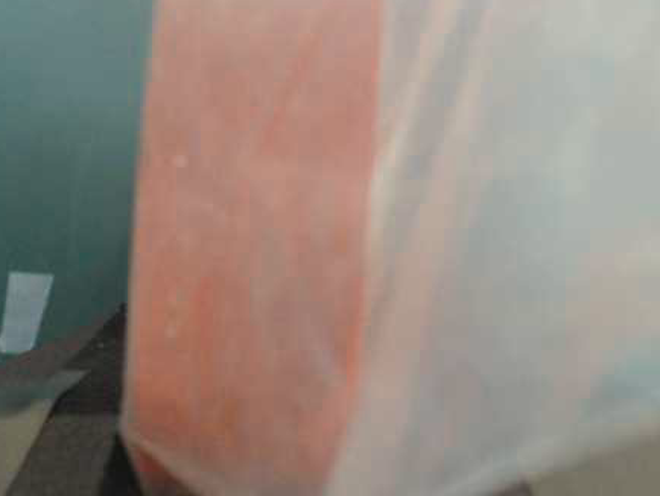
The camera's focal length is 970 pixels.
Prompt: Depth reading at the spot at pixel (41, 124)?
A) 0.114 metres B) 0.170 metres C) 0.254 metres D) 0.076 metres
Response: B) 0.170 metres

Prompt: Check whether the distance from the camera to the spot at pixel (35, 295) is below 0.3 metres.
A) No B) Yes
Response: B) Yes

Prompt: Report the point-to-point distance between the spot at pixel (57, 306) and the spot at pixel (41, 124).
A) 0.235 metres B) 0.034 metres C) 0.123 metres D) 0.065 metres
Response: B) 0.034 metres

